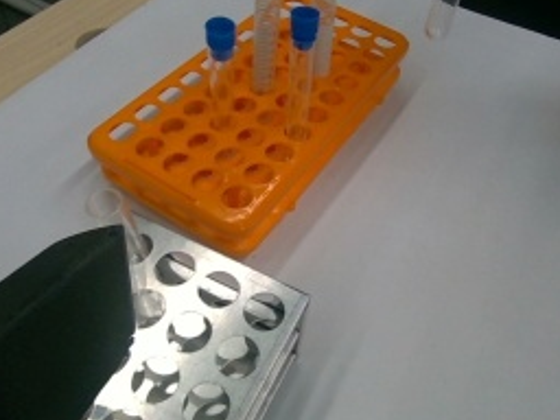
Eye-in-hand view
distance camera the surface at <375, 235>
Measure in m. 0.330
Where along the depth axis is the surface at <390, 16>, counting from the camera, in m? 0.492
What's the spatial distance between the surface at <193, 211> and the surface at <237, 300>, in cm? 8.3
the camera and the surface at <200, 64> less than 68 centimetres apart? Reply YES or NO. YES
